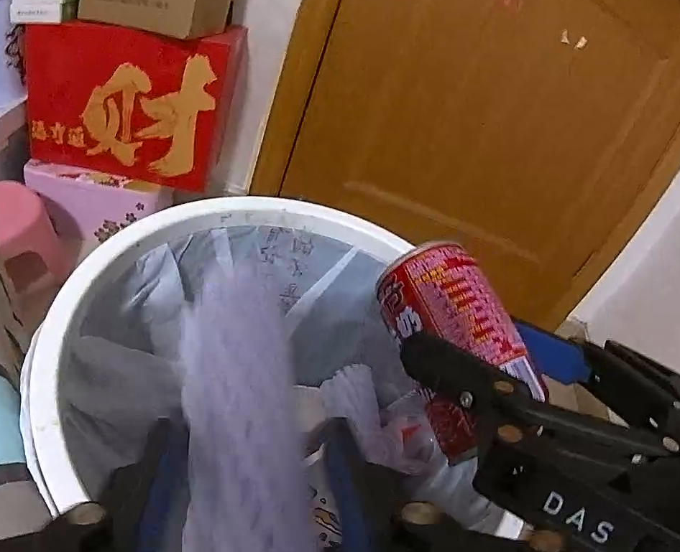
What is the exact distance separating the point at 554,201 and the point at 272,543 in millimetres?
969

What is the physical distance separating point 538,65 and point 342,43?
36.8 cm

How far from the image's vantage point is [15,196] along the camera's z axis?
61.8 cm

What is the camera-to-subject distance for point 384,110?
0.80 metres

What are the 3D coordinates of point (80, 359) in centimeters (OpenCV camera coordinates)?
(-11.1, 3.6, 16.5)

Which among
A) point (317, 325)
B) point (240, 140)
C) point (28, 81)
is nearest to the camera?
point (317, 325)

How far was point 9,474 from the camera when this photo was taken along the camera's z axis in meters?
0.11

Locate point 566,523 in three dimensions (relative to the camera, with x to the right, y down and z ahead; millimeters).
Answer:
(57, 55, 83)

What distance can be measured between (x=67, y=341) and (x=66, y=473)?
0.06 metres

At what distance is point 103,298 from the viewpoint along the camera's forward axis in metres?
0.18

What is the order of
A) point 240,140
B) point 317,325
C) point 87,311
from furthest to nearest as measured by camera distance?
point 240,140 → point 317,325 → point 87,311

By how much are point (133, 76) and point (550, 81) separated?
2.472 feet

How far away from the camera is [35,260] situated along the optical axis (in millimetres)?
646

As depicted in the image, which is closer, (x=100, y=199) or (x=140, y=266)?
(x=140, y=266)

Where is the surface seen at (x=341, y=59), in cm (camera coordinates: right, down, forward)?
(1.7, -39.5, 73.9)

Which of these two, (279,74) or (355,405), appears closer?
(355,405)

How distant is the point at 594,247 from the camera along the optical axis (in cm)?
95.6

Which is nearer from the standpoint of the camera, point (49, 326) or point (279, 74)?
point (49, 326)

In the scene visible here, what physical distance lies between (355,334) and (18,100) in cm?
80.7

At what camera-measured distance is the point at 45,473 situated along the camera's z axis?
0.11m

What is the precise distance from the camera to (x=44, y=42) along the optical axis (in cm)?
56.4

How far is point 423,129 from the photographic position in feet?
2.69

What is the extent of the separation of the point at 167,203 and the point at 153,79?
26.6cm
